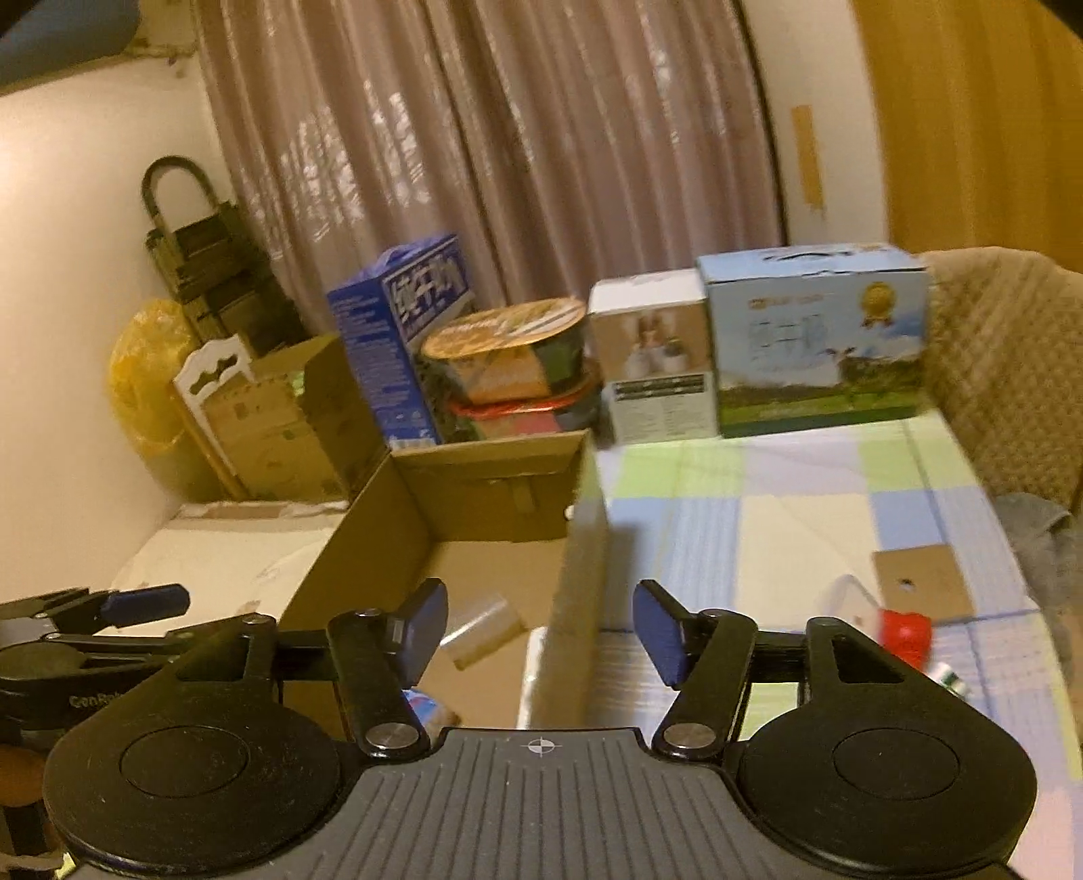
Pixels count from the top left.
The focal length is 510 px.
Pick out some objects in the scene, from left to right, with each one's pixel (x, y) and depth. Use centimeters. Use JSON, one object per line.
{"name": "yellow plastic bag", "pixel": [146, 356], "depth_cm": 117.0}
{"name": "brown cardboard box", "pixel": [304, 430], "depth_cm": 119.3}
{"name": "blue milk carton box", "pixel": [384, 315], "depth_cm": 57.5}
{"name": "instant noodle bowl", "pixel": [520, 352], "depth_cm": 55.1}
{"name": "open cardboard box", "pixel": [523, 520], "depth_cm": 52.6}
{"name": "instant noodle bowl", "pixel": [578, 409], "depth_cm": 60.8}
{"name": "white brown box", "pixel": [650, 334], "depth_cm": 54.5}
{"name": "blue milk carton box", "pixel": [804, 336], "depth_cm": 49.9}
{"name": "red plastic object", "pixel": [908, 636], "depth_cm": 29.2}
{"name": "brown cardboard square", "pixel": [929, 581], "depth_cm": 34.5}

